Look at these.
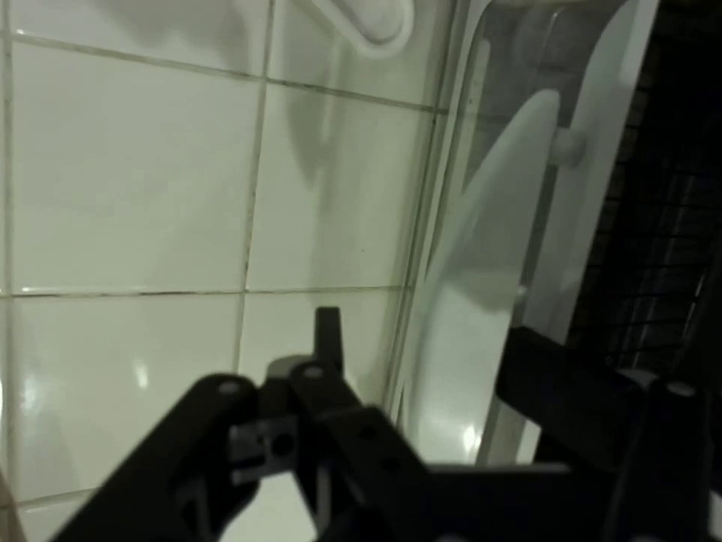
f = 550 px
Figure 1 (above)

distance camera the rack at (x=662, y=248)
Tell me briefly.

Close to 36.0 centimeters.

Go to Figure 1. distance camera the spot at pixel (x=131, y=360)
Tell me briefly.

Maybe 28.2 centimeters.

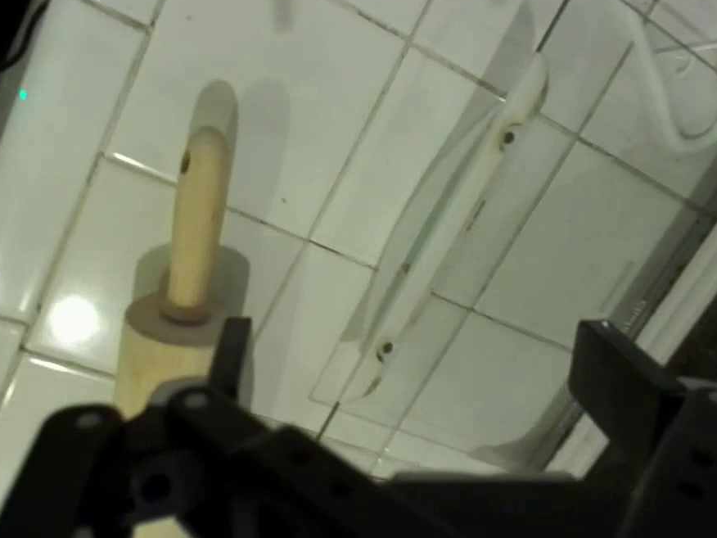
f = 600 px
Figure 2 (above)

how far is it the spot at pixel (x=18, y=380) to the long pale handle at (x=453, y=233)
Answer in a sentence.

My estimate is 24.8 centimeters.

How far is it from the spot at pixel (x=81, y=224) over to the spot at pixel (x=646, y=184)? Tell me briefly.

Approximately 31.8 centimeters.

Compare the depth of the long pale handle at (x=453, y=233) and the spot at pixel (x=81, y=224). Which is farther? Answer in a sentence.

My answer is the long pale handle at (x=453, y=233).

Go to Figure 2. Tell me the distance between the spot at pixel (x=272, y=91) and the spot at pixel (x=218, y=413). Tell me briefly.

About 21.0 centimeters apart.

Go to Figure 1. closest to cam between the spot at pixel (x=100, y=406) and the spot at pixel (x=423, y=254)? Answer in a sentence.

The spot at pixel (x=100, y=406) is closer to the camera.

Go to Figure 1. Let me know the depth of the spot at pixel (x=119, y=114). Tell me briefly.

About 24.7 centimeters.

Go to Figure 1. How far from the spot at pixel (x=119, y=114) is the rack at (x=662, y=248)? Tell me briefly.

32.5 centimeters

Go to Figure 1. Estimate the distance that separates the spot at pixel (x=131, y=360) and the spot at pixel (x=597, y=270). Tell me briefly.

Around 28.8 centimeters, point to point.

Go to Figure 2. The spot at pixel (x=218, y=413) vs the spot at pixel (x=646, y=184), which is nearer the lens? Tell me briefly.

The spot at pixel (x=218, y=413).

